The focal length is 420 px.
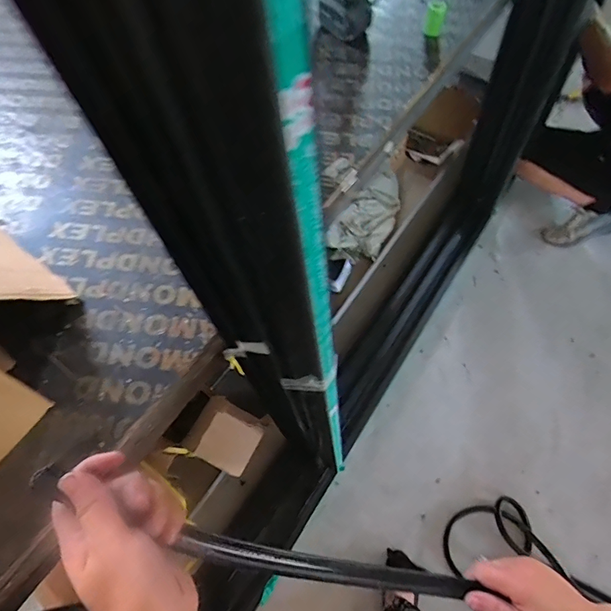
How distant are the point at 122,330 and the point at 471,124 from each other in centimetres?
157.8

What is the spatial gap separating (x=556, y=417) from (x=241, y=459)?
1021mm

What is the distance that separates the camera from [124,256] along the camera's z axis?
28.03 inches

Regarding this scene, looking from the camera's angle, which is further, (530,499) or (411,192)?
(411,192)

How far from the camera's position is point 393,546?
124.9 centimetres

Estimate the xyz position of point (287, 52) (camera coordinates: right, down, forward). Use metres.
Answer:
(-0.008, -0.108, 0.180)

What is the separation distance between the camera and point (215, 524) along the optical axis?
1278 mm

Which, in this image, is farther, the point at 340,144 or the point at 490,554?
the point at 490,554

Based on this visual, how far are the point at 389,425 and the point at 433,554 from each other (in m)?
0.383

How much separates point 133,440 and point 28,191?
0.518 meters

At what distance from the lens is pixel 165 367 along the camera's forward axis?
0.620m

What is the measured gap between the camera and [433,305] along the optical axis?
1.649 meters

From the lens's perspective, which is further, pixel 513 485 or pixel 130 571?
pixel 513 485

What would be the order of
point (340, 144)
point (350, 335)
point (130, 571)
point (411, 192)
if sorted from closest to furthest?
point (130, 571) → point (340, 144) → point (350, 335) → point (411, 192)

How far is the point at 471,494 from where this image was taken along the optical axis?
1293 millimetres

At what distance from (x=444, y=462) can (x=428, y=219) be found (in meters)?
0.908

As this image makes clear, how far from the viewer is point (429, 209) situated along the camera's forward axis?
5.435 feet

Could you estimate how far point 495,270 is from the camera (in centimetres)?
168.3

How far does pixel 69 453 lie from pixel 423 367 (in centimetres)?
117.8

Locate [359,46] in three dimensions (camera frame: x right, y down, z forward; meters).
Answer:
(0.124, -0.597, 0.966)

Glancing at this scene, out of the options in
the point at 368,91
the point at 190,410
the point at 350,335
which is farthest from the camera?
the point at 350,335

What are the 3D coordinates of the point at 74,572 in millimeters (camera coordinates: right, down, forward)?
(-144, 167, 262)

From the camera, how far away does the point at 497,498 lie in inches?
50.36
